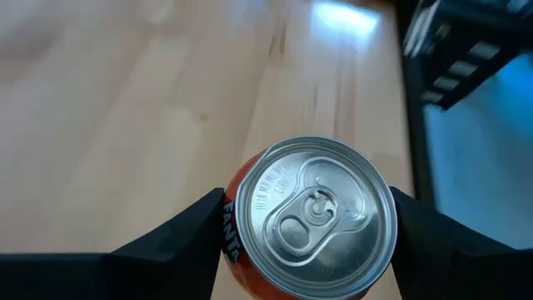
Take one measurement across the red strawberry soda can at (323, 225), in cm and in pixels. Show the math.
Real size ≈ 4.9 cm
Endpoints: (257, 164), (378, 277)
Apparent size = √((378 − 257)² + (277 − 164)²) = 166 px
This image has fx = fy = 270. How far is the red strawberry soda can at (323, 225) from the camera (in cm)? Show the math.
Distance from the camera = focal length × real size / apparent size = 270 × 4.9 / 166 = 8.0 cm
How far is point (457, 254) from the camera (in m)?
0.06
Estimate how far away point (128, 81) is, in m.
0.29
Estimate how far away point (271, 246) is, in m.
0.08
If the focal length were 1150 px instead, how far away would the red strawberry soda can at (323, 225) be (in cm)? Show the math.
Distance from the camera = focal length × real size / apparent size = 1150 × 4.9 / 166 = 33.9 cm
